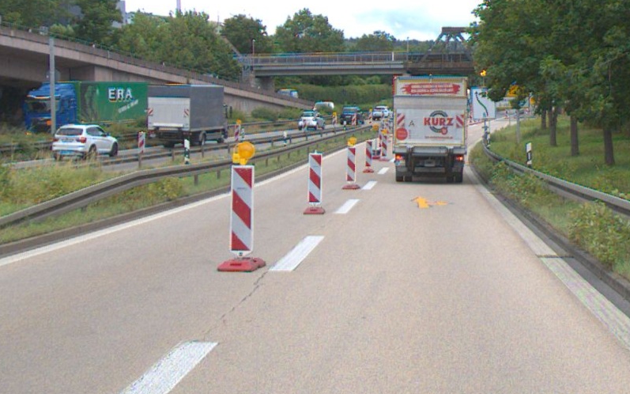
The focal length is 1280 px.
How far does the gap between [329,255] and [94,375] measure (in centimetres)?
967

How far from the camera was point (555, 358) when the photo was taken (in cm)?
955

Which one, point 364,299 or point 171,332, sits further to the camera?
point 364,299

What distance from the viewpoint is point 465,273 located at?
52.5 feet

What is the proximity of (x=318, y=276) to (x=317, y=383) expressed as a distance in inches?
275

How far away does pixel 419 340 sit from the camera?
10.5 meters

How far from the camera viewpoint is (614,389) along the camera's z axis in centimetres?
831

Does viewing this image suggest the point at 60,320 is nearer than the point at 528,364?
No

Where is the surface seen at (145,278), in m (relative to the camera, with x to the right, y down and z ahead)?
(-1.96, 0.91, 15.32)

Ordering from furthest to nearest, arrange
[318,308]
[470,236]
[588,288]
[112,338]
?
[470,236], [588,288], [318,308], [112,338]

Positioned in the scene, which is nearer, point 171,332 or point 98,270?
point 171,332

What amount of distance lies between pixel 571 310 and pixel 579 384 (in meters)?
3.88

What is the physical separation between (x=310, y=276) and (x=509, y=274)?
8.22ft

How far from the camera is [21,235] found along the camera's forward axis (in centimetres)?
1957

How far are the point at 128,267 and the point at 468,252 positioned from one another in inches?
199

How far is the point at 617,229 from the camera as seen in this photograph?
15410 millimetres

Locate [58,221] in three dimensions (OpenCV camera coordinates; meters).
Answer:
(-4.28, 0.38, 22.09)

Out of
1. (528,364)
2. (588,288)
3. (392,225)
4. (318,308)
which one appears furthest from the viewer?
(392,225)

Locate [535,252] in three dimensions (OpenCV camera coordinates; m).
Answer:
(3.29, 0.80, 18.88)

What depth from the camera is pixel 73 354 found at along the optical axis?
9.92 m

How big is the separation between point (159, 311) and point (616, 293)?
16.2ft

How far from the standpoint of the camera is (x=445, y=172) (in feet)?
141

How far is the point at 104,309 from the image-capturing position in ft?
41.4
